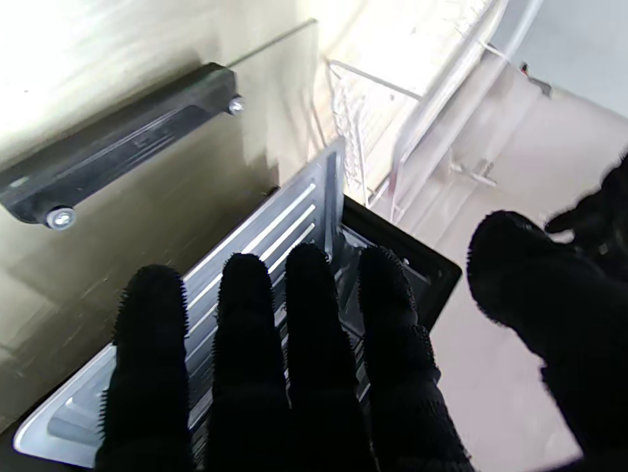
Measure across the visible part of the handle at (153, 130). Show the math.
True size ≈ 11.7 cm
Opposite edges: (10, 213), (235, 84)
Apparent size = √((235 − 10)² + (213 − 84)²) = 259 px
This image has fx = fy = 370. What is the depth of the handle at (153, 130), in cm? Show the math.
Distance from the camera = focal length × true size ÷ apparent size = 370 × 11.7 ÷ 259 = 16.7 cm
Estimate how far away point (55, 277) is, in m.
0.200
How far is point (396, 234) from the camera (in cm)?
32.4
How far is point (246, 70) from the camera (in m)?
0.239
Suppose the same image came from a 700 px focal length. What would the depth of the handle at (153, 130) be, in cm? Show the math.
Distance from the camera = focal length × true size ÷ apparent size = 700 × 11.7 ÷ 259 = 31.6 cm
